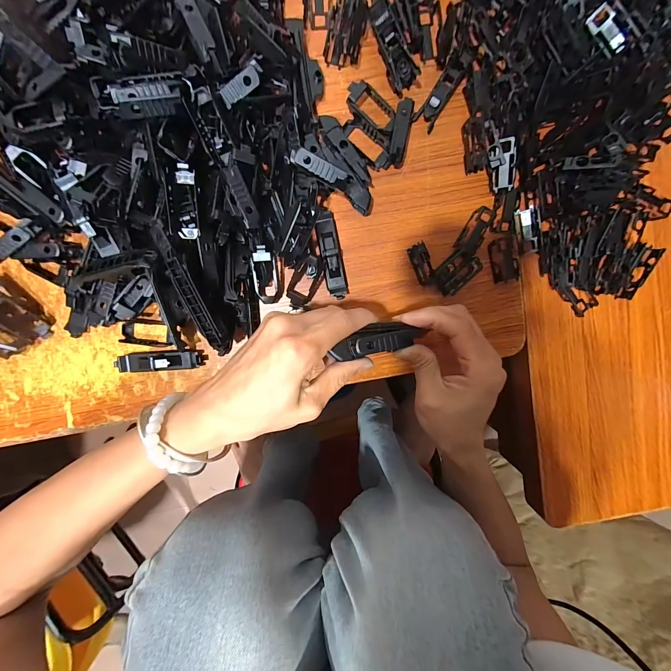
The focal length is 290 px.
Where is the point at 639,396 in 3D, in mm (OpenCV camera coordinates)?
(310, 62, 294)

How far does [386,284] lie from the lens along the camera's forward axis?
0.275 meters

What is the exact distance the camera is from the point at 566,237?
262 millimetres

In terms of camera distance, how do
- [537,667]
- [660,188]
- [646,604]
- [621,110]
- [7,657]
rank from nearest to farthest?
[7,657]
[537,667]
[621,110]
[660,188]
[646,604]

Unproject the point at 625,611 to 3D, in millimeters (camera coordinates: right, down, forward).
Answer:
(427, 407, 426)

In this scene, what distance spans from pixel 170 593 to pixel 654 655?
608 mm

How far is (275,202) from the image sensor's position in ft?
0.805

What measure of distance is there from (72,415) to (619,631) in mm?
750

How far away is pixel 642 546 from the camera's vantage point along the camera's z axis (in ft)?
1.659

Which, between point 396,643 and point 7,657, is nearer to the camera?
point 396,643

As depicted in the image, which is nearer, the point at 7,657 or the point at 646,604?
the point at 7,657

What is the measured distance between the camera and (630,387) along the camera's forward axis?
29.3 cm

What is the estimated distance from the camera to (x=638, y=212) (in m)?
0.256

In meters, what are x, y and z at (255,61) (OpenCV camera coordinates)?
(-0.056, -0.192, 0.202)

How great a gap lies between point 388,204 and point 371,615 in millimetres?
293

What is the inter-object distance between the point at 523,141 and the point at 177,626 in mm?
411

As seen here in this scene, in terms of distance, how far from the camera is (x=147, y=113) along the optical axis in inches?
8.05

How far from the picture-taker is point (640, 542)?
1.683 feet

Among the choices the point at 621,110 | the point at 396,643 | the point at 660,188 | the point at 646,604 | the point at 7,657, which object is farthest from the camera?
the point at 646,604

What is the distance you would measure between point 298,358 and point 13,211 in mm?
287

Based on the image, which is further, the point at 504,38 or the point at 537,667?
the point at 504,38

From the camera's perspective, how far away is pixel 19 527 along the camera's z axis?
175 mm

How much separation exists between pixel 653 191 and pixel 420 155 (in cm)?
21.4
